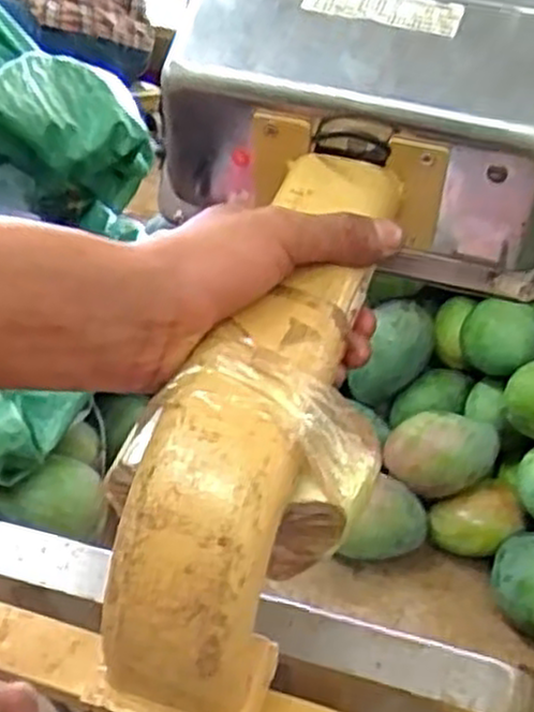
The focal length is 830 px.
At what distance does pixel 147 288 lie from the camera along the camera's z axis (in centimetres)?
32.5

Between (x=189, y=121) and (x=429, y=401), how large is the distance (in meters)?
0.69

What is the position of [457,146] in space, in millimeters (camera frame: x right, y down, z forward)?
(92, -100, 404)

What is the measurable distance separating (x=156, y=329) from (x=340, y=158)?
0.15 metres

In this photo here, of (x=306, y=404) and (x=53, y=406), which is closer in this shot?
(x=306, y=404)

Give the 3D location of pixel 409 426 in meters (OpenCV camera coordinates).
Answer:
(0.169, 0.084, 0.975)

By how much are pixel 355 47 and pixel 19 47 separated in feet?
2.60

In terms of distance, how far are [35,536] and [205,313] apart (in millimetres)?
163

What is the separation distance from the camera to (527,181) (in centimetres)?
40.2

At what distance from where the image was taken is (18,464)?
32.16 inches

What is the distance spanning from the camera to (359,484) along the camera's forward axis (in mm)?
320

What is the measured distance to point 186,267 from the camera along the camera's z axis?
0.33 m

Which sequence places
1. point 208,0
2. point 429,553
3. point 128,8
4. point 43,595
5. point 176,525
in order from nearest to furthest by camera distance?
1. point 176,525
2. point 43,595
3. point 208,0
4. point 429,553
5. point 128,8

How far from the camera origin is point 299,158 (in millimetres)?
434

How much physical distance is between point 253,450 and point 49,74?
33.98 inches

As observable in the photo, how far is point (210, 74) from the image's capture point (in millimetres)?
429

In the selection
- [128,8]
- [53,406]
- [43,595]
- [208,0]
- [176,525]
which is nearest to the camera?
[176,525]

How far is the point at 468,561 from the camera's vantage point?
0.94 meters

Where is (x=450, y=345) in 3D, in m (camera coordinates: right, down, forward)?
(0.250, -0.013, 1.123)

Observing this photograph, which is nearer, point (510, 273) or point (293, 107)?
point (293, 107)

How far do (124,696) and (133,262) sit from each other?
17.3 cm

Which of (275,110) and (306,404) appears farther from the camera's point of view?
(275,110)

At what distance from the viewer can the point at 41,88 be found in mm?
1008
